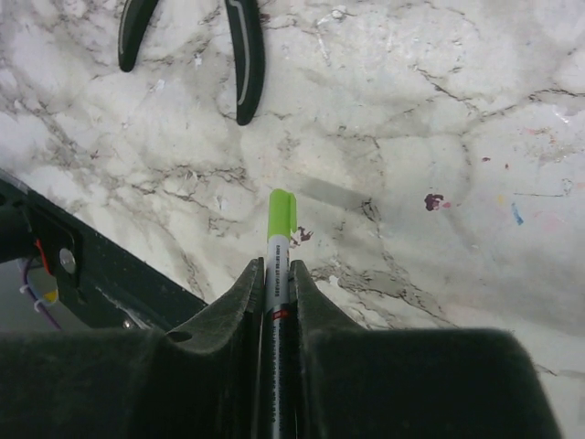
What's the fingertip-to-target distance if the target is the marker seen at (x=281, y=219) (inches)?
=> 1.3 inches
